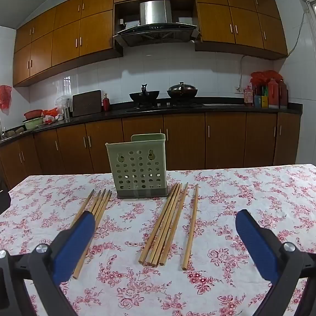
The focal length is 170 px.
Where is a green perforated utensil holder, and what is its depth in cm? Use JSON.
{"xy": [139, 167], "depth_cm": 38.3}
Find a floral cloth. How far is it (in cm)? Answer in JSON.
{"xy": [290, 206], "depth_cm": 31.8}
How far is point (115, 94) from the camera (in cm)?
191.2
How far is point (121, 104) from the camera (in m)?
1.954
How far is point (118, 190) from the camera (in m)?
0.411
